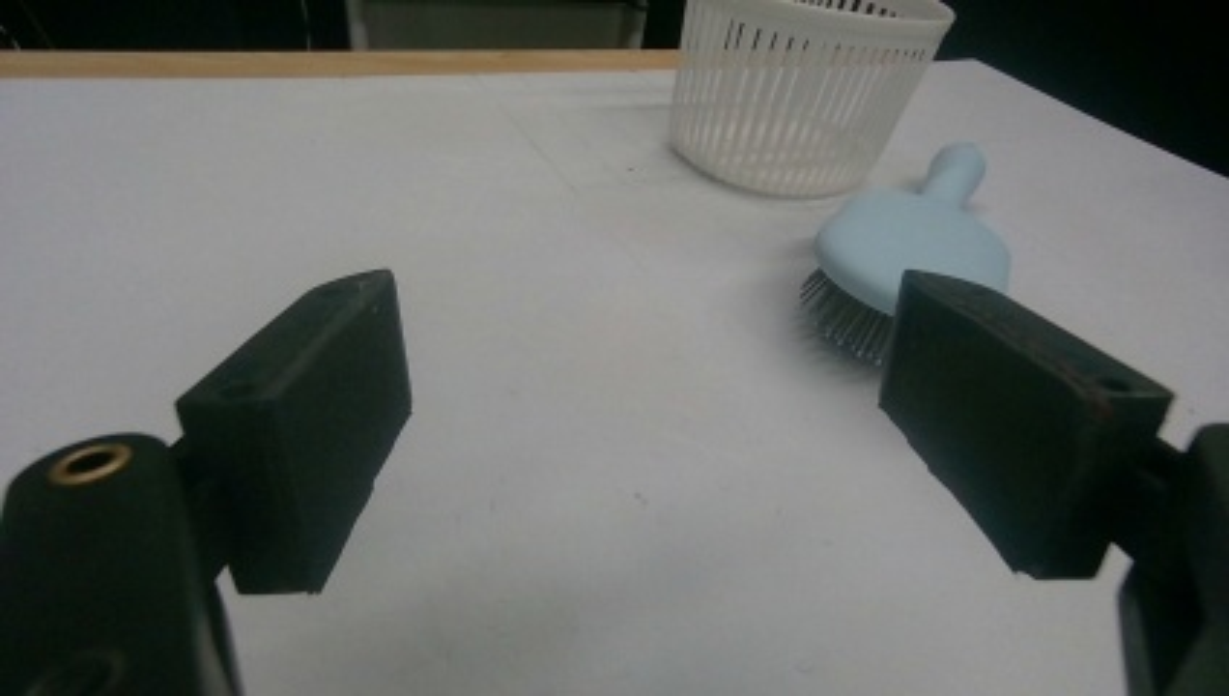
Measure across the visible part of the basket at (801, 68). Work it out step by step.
Actual span ≈ 12.1 cm
Edges: (673, 98), (908, 98)
Span in pixels = 908 - 673 = 235 px
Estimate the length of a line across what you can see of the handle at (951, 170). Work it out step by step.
Actual span ≈ 2.6 cm
Edges: (931, 163), (977, 179)
Span in pixels = √((977 - 931)² + (179 - 163)²) = 49 px
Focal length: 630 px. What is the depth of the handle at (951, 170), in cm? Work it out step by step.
Distance = focal length · actual span / span in pixels = 630 · 2.6 / 49 = 33.4 cm
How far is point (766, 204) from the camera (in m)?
0.336
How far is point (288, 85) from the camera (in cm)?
34.8
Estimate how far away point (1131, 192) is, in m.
0.448
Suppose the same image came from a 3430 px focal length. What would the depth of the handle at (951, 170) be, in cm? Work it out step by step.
Distance = focal length · actual span / span in pixels = 3430 · 2.6 / 49 = 182.0 cm
